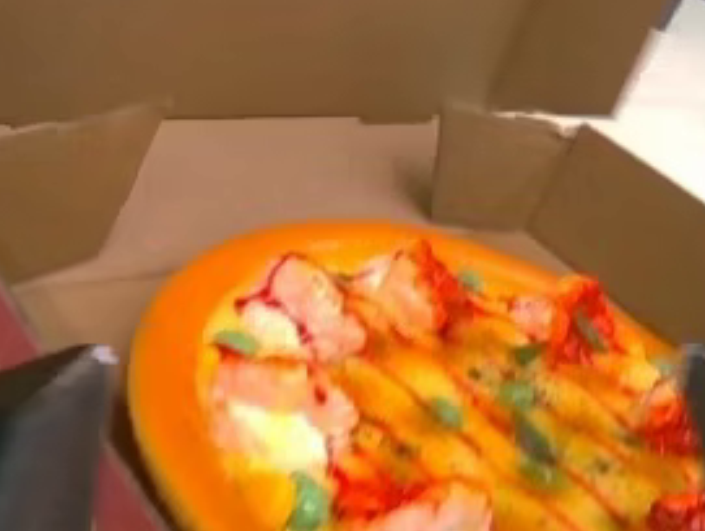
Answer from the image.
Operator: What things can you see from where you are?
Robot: I can see a pizza with toppings, an open cardboard box, and dark gripper parts at the edges.
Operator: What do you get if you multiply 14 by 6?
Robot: 14 multiplied by 6 is 84.
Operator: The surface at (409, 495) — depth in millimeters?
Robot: 196 millimetres, roughly.
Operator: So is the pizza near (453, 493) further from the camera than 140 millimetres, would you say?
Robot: yes
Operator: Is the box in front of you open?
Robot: Yes, the box is open.
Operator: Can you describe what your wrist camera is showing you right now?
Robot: I see a pizza with a thick orange-brown crust inside an open brown cardboard box. It is topped with pink and red pieces, green leaves and streaks of sauce. Dark gripper parts are visible at the left and right edges of the view.
